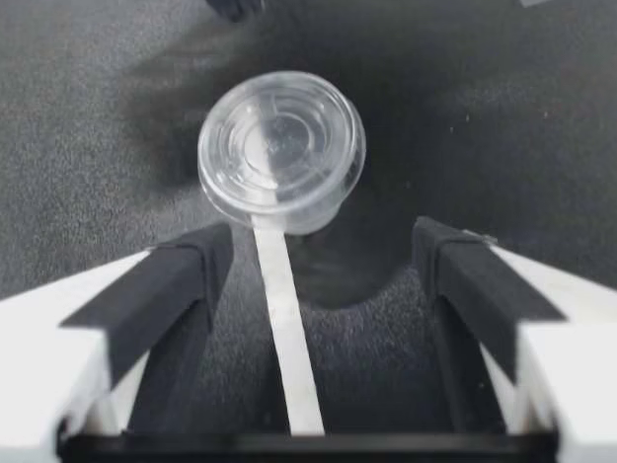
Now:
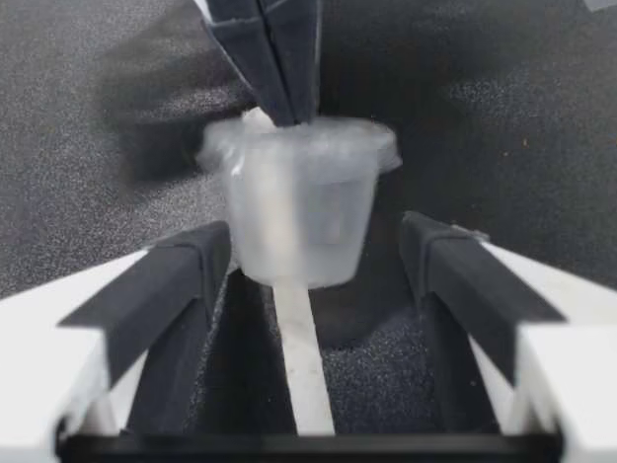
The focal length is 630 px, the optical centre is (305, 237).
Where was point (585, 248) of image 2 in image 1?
[521, 205]
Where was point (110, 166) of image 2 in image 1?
[118, 150]
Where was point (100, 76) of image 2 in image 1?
[107, 74]
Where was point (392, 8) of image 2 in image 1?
[359, 10]
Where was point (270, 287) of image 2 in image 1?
[257, 246]
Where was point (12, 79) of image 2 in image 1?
[30, 78]
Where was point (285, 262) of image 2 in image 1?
[269, 221]
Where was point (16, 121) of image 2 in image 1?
[34, 114]
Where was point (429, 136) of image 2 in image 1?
[391, 117]
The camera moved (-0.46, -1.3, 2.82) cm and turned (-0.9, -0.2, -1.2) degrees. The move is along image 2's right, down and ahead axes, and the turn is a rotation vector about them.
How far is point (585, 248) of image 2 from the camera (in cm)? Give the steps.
Same point in image 1: (521, 205)
Lens distortion: small
With the camera's turn undone = (521, 205) rotated by (0.9, 0.2, 1.2) degrees = (524, 200)
Shift in x = 524 - 585 = -61 px
Pixels from centre = 524 - 305 = 219 px
Depth = (focal length × move right - pixels from centre × move ahead) / shift = (630 × (-0.46) - 219 × 2.82) / (-61) = (-289.8 - 617.58) / (-61) = -907.38 / (-61) = 14.9 cm
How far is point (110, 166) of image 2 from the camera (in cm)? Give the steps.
Same point in image 1: (118, 150)
Lens distortion: small
With the camera's turn undone = (118, 150) rotated by (0.9, 0.2, 1.2) degrees = (122, 136)
Shift in y = 136 - 166 = -30 px
Pixels from centre = 136 - 237 = -101 px
Depth = (focal length × move down - pixels from centre × move ahead) / shift = (630 × (-1.3) - (-101) × 2.82) / (-30) = (-819 - (-284.82)) / (-30) = -534.18 / (-30) = 17.8 cm
